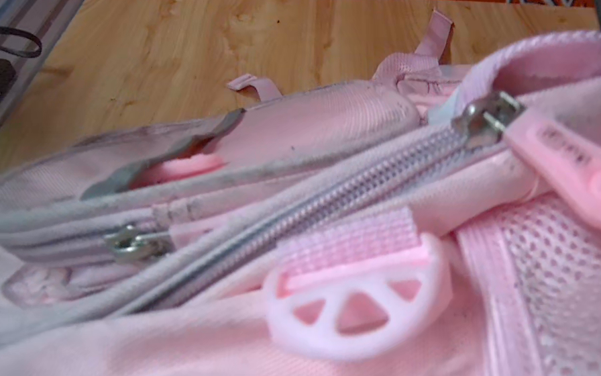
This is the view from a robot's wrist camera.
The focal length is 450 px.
camera to the surface at <549, 356> distance pls
Tell me briefly.

About 64 millimeters.

camera to the surface at <134, 274> distance pls
Tell me briefly.

About 133 millimeters.

camera to the surface at <538, 173> distance pls
Tell me briefly.

About 82 millimeters.

camera to the surface at <85, 223> distance pls
Tell me briefly.

About 151 millimeters.

camera to the surface at <586, 108> distance pls
Tell me briefly.

About 101 millimeters.

camera to the surface at <58, 242> distance pls
Tell me briefly.

About 153 millimeters.

Compute the norm of the vector from the surface at <58, 242> to the surface at <549, 356>. Tell me briefly.

About 140 millimeters apart.

Please tell me the depth of the surface at <542, 305> as seen from the camera. Tell me briefly.

I'd estimate 71 millimeters.

